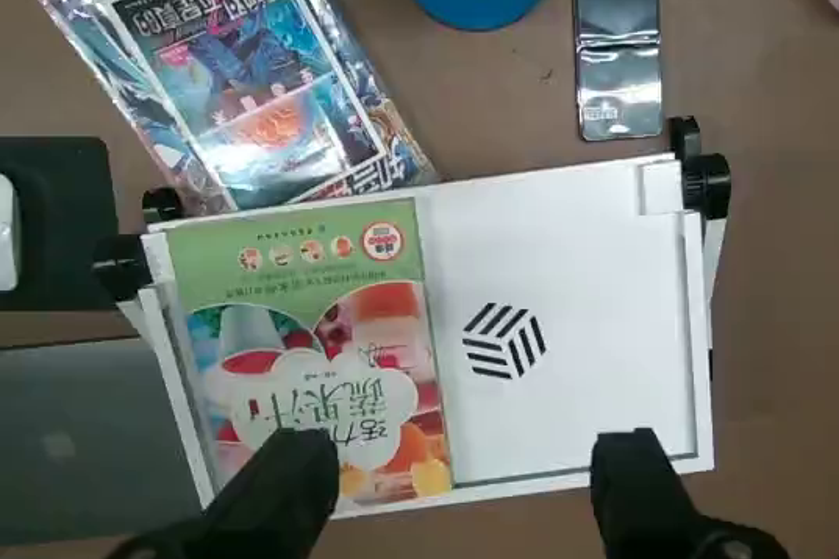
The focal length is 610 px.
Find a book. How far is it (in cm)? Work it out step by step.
Position in the image: (303, 333)
Edge pixels: (189, 377), (432, 344)
Size in pixels = sqrt((432 - 189)^2 + (377 - 344)^2) = 245 px
Actual size: about 18.9 cm
Depth = focal length * actual size / size in pixels = 610 * 18.9 / 245 = 47.1 cm
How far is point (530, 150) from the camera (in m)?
0.556
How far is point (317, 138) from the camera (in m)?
0.531
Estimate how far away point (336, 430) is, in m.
0.472
